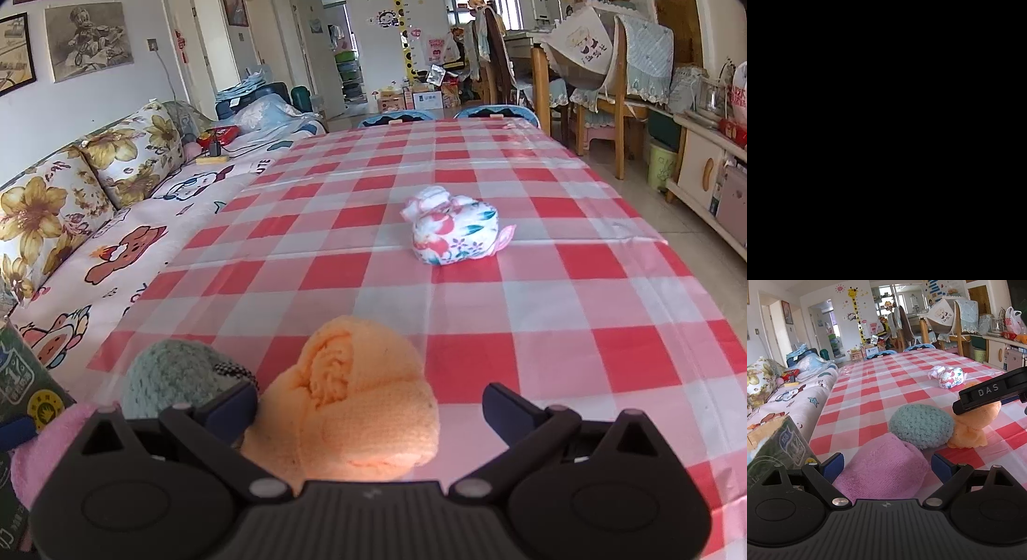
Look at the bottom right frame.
Need the closer of the green carton @ <783, 443> and the teal knitted ball @ <920, 425> to the camera.

The green carton

Does pixel <854, 409> lie beyond 53 centimeters of the camera?

No

Does pixel <797, 296> fall at a range of less than 500 centimeters from the camera?

Yes

distance from camera to pixel <844, 349>? Round it.

About 377 centimeters

In three-dimensional space, how far apart are the teal knitted ball @ <920, 425> and the green carton @ <783, 443>? Round it.

About 15 centimeters

